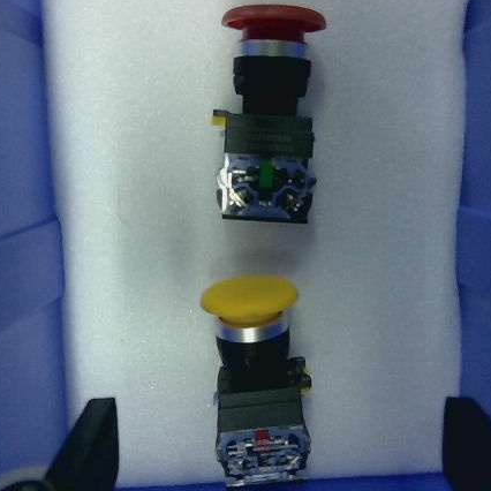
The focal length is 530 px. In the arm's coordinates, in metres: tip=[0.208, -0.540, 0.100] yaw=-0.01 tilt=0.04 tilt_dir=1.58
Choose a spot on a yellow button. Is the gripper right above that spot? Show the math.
Yellow button: at (247, 300)
Spot straight below the gripper: (277, 354)
Error right in the picture ≈ -0.011 m
Error up in the picture ≈ 0.021 m
Picture right, in the arm's axes = (cos(yaw), sin(yaw)) = (cos(-0.01), sin(-0.01)) = (1.000, -0.010)
Picture up, in the arm's axes = (-sin(yaw), cos(yaw)) = (0.010, 1.000)
Move = error right · picture right + error up · picture up = -0.011 · (1.000, -0.010) + 0.021 · (0.010, 1.000) = (-0.011, 0.021) m
New position = tip + move = (0.208, -0.540) + (-0.011, 0.021) = (0.197, -0.519) m
Distance to move = √((-0.011)² + 0.021²) = 0.024 m
Lined up (within 0.02 m)? 0.024 ≥ 0.02, so no
